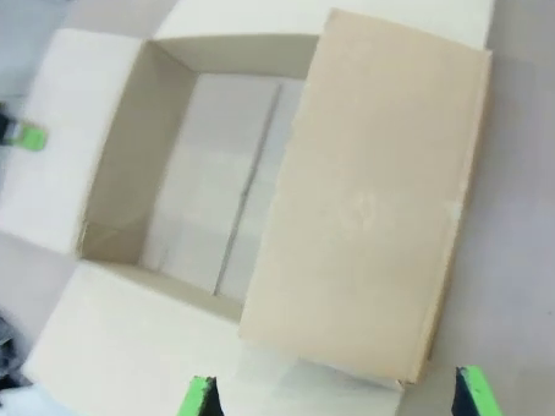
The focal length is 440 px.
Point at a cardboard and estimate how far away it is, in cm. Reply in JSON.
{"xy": [345, 295], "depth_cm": 28.4}
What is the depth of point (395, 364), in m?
0.283
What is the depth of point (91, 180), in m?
0.407
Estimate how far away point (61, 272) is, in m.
0.565
